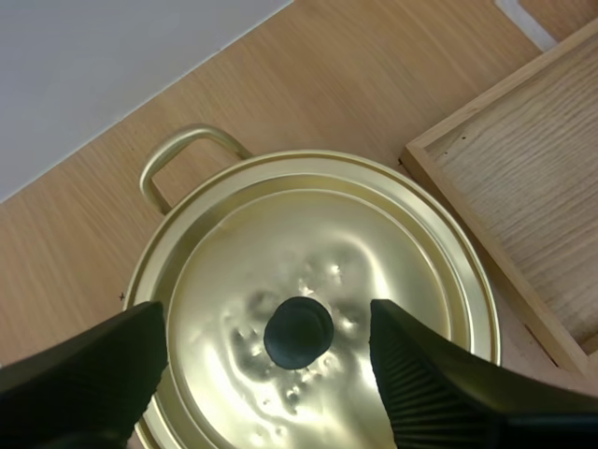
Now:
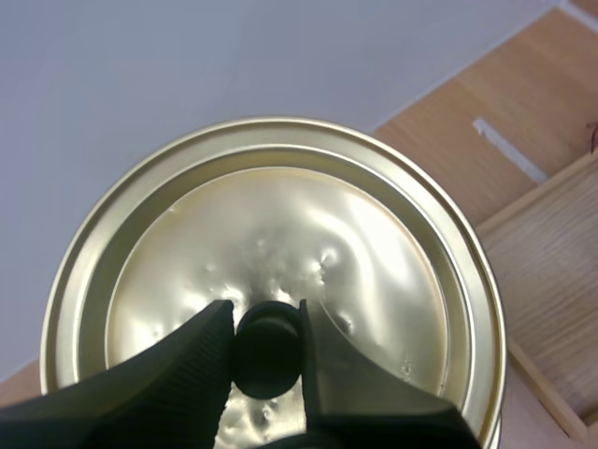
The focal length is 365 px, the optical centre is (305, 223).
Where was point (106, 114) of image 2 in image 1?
out of view
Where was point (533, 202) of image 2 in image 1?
[540, 72]
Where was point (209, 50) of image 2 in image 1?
out of view
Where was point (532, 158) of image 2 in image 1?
[539, 18]
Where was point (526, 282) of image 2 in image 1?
[523, 180]
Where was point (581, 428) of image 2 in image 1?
[581, 358]
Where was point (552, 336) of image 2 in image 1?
[550, 247]
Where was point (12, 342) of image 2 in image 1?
out of view
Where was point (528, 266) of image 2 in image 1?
[526, 159]
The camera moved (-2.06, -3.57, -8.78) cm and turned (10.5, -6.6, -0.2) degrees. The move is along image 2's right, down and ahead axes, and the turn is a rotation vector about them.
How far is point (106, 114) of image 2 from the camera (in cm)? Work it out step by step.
In image 1: out of view, so can't triangulate
Estimated depth ≈ 48.1 cm
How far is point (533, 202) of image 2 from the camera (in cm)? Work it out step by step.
In image 1: (540, 72)
Lens distortion: small
Without the rotation = (540, 72) rotated by (-10.5, 6.6, 0.2) degrees = (588, 137)
Parallax in y = 137 − 202 = -65 px
Pixels from centre = 137 − 223 = -86 px
Depth = (focal length × move down − pixels from centre × move ahead) ÷ parallax = (365 × (-3.57) − (-86) × (-8.78)) ÷ (-65) = (-1303.05 − 755.08) ÷ (-65) = -2058.13 ÷ (-65) = 31.7 cm
